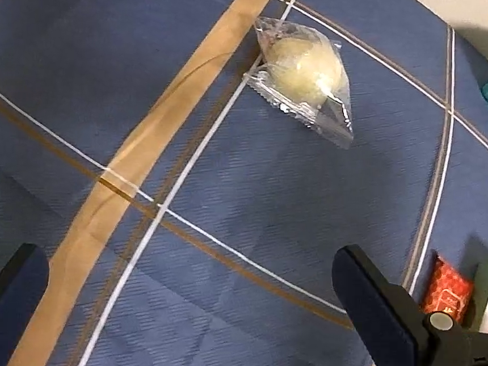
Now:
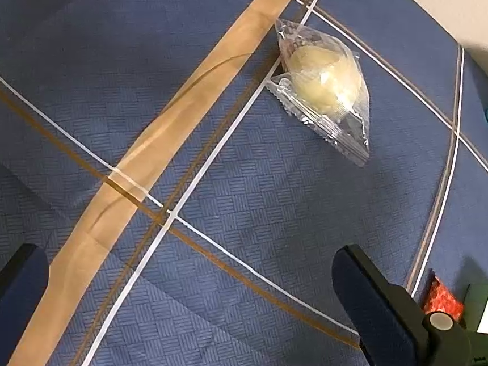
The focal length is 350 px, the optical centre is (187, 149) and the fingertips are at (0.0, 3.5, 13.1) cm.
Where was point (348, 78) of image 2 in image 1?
[325, 64]
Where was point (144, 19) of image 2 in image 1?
[131, 28]
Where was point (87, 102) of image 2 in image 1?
[79, 109]
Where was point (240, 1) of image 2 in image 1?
[221, 4]
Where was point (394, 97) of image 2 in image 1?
[381, 81]
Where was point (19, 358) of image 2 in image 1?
[23, 353]
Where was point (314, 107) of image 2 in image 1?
[293, 96]
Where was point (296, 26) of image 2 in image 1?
[275, 22]
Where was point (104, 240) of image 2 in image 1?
[100, 235]
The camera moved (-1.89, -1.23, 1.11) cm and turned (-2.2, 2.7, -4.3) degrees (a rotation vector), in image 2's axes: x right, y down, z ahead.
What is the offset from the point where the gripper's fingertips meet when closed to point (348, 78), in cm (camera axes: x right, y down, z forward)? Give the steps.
Match in image 1: (325, 64)
Lens distortion: too large to triangulate
Estimated depth ≈ 21.9 cm
Right of the camera ≈ 11.1 cm
Down from the camera ≈ -4.8 cm
Offset = (right, down, depth) − fingertips = (11.1, -4.8, 21.9) − (0.0, 3.5, 13.1) = (11.1, -8.3, 8.8) cm
Between the fingers? no
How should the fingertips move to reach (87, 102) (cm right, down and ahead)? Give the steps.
Match in image 1: (79, 109)
Lens distortion: small
With the camera's turn undone = (79, 109) rotated by (2.2, -2.7, 4.3) degrees = (64, 86)
Disparity in x = 64 − 87 = -23 px
Pixels from centre = 64 − 187 = -123 px
Depth = (focal length × move right − pixels from centre × move ahead) / disparity = (350 × (-1.89) − (-123) × 1.11) / (-23) = (-661.5 − (-136.53)) / (-23) = -524.97 / (-23) = 22.8 cm
Right of the camera ≈ -6.8 cm
Down from the camera ≈ -3.1 cm
Offset = (right, down, depth) − fingertips = (-6.8, -3.1, 22.8) − (0.0, 3.5, 13.1) = (-6.8, -6.6, 9.7) cm
Between the fingers? no
